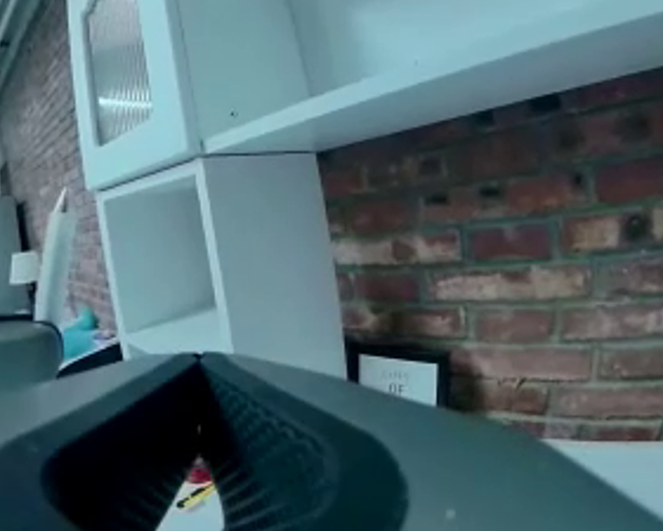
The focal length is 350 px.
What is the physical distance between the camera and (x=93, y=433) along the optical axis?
0.059 m

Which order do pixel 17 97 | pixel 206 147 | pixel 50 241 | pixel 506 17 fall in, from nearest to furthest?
pixel 50 241
pixel 206 147
pixel 506 17
pixel 17 97

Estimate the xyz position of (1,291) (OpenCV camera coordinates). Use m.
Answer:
(-2.034, 0.288, 1.666)

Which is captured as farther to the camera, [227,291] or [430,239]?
[430,239]

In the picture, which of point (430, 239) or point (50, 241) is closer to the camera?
point (50, 241)

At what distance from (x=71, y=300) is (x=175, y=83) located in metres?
1.671

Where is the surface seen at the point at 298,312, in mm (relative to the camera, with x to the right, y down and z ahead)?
(-41, 62, 482)

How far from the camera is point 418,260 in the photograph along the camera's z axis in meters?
0.580

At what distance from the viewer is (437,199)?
0.540 metres

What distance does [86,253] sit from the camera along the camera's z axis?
4.189ft

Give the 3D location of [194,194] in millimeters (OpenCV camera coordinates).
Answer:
(-260, -133, 645)

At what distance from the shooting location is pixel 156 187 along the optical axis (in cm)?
43.1

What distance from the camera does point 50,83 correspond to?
3.893 feet

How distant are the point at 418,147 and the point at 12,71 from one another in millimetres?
2723

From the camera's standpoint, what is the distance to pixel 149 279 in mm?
568

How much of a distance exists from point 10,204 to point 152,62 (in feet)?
7.595

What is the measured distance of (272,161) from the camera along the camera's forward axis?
437 mm

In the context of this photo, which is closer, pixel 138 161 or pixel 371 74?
pixel 138 161

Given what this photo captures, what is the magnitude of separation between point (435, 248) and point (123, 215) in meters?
0.499

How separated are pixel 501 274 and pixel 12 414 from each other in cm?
56.0

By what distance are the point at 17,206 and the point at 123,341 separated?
2.326 m

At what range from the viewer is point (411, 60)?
1.434 ft

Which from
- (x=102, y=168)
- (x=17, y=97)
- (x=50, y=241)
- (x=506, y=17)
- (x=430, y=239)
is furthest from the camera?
(x=17, y=97)
